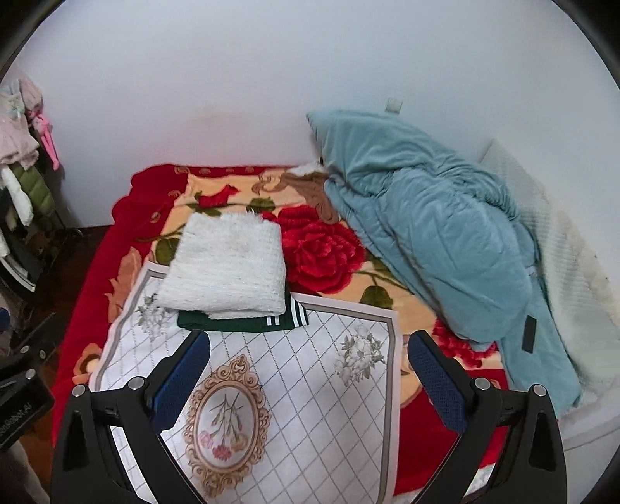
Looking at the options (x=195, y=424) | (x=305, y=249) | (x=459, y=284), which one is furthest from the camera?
(x=305, y=249)

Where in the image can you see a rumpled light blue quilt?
[430,233]

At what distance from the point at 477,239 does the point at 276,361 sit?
727 millimetres

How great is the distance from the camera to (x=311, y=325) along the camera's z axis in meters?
0.72

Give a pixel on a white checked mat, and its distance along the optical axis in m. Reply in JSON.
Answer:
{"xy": [306, 388], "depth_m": 0.590}

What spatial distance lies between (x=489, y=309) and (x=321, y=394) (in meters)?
0.59

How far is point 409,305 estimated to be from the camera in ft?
2.67

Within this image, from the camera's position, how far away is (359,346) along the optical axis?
2.280 feet

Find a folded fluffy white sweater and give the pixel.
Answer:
(229, 273)

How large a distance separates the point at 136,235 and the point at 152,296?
1.097 ft

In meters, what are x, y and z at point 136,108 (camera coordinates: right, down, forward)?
(-0.813, -0.672, 0.728)

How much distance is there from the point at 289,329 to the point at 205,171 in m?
0.91

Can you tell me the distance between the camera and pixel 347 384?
2.011ft

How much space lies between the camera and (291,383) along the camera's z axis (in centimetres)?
59.3

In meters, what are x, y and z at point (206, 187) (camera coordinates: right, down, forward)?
(-0.519, -0.323, 1.060)

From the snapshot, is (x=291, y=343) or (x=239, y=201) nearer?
(x=291, y=343)

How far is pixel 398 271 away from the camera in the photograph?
2.780ft

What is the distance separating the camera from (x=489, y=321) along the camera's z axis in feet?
2.02

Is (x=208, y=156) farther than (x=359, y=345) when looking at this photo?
Yes

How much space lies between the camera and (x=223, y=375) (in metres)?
0.57
